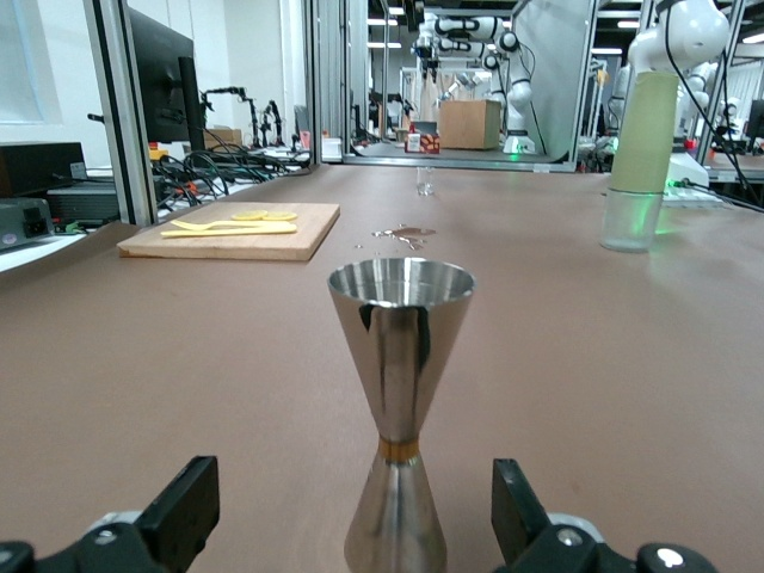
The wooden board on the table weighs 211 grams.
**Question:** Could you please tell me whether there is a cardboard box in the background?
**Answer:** Yes, there is a brown cardboard box in the background.

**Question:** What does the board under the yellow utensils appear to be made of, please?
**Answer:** Light-coloured wood

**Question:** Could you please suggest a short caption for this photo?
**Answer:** Robot gripper approaching a double-ended measuring cup

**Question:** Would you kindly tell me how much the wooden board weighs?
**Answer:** The wooden board weighs 211 grams.

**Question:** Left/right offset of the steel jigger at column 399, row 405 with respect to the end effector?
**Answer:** Right: 14mm

